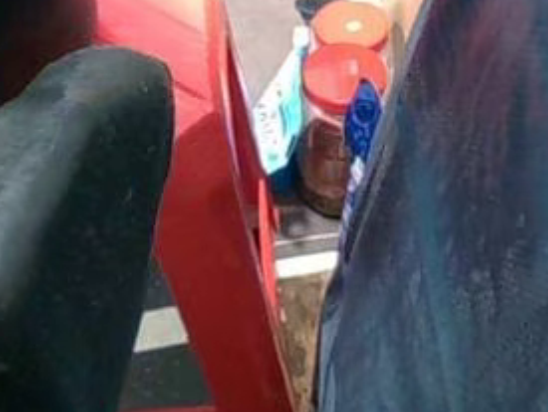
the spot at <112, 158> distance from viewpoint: 0.077 m
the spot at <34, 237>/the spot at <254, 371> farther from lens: The spot at <254, 371>
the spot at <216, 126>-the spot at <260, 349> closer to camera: The spot at <216, 126>
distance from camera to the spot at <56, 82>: 0.080 m
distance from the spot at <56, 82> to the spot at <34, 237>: 0.021 m
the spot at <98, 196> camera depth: 0.074 m
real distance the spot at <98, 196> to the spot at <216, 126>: 0.418 m
